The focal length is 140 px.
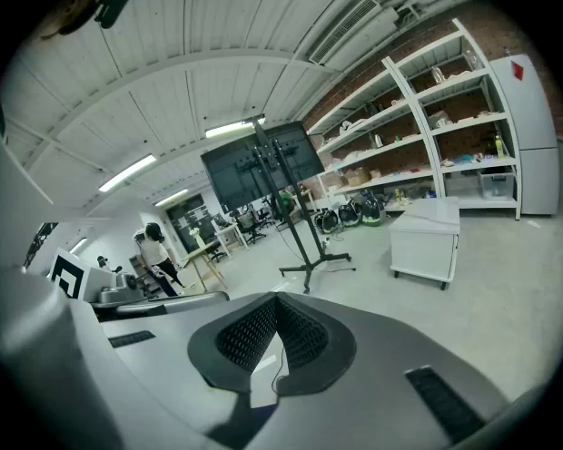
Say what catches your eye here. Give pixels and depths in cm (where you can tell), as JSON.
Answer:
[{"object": "person", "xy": [156, 255]}, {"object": "stand", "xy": [309, 223], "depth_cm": 146.3}]

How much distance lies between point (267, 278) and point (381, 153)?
112.63 inches

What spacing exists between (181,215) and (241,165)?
486.4 cm

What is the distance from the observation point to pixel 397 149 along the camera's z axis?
1.767m

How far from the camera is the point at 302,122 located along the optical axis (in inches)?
123.91

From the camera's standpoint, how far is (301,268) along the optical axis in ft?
5.106

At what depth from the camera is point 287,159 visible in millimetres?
1436

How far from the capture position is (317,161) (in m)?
1.498

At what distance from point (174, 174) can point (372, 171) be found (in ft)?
16.591

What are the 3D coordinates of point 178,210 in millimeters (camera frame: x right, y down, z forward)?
(-4000, -551, 4636)

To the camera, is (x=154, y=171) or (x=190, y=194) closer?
(x=154, y=171)

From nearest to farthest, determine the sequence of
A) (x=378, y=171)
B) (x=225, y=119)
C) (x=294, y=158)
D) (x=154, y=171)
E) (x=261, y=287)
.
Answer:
(x=294, y=158) < (x=261, y=287) < (x=378, y=171) < (x=225, y=119) < (x=154, y=171)

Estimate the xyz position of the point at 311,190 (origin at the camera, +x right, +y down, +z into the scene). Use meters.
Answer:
(0.949, -1.090, 4.208)

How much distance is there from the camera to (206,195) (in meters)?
4.775

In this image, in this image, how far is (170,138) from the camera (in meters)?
2.021

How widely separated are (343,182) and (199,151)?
12.310ft

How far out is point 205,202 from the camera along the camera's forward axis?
478.4 cm

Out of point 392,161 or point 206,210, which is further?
point 206,210
